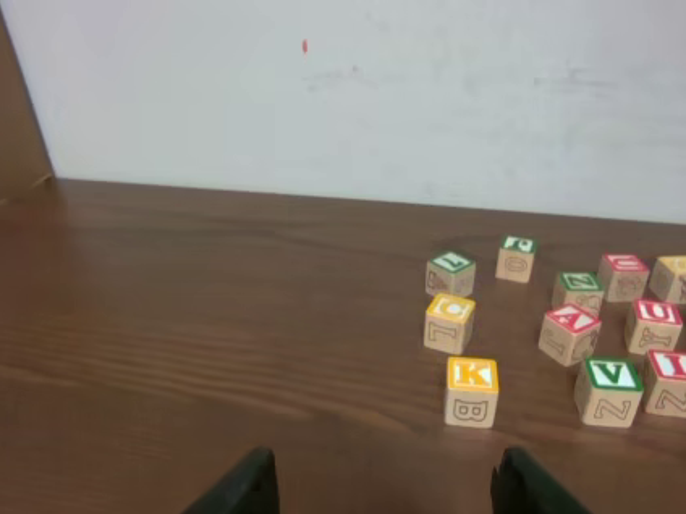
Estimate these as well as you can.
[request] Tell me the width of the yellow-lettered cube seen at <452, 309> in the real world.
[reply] 3.2cm
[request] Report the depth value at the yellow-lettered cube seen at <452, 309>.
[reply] 37.8cm
